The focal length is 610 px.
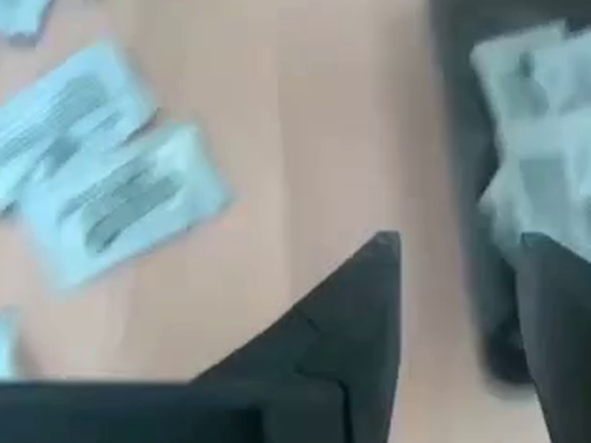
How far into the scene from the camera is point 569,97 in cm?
19.2

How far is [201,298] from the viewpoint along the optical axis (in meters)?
0.21

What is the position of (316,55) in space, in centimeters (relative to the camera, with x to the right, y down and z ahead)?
(0.8, -6.0, 21.9)

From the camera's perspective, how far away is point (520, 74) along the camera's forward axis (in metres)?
0.20

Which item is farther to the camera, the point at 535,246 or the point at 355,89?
the point at 355,89

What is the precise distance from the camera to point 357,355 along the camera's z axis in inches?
2.63

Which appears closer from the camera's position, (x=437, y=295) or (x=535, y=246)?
(x=535, y=246)

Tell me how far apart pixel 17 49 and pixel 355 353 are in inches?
8.01

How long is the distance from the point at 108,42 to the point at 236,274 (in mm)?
95

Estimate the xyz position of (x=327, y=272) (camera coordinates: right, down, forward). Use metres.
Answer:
(0.012, 0.017, 0.207)

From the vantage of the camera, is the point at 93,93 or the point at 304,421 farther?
the point at 93,93

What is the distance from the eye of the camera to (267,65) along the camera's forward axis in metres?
0.22

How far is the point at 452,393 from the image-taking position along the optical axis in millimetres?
199

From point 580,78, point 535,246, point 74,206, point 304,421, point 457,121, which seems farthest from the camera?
point 74,206

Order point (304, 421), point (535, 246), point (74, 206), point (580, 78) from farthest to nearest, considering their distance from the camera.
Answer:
point (74, 206) > point (580, 78) > point (535, 246) > point (304, 421)

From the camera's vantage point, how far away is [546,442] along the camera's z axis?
0.637ft

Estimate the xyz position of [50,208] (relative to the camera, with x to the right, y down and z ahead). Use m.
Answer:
(-0.079, -0.005, 0.216)

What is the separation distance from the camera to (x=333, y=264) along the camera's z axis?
207 millimetres

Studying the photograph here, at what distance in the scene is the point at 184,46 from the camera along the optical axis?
222 mm

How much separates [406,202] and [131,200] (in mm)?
93

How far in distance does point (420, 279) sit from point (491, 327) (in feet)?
0.19

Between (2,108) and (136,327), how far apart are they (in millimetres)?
88
